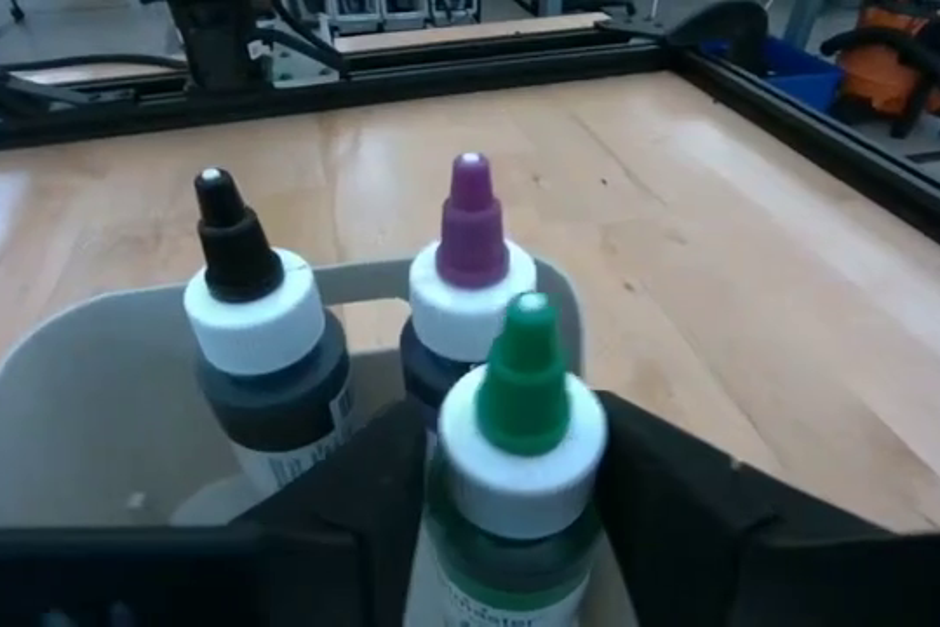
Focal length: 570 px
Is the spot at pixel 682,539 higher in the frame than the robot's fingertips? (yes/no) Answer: No
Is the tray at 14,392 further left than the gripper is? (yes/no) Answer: Yes
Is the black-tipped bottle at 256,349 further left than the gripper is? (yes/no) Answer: Yes
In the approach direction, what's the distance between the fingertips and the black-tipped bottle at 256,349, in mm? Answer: 9
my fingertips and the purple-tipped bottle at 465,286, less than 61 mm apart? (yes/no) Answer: Yes
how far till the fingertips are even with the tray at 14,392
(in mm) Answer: 16
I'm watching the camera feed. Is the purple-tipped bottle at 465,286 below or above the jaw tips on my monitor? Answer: Above
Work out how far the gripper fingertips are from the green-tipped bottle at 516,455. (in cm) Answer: 2.4
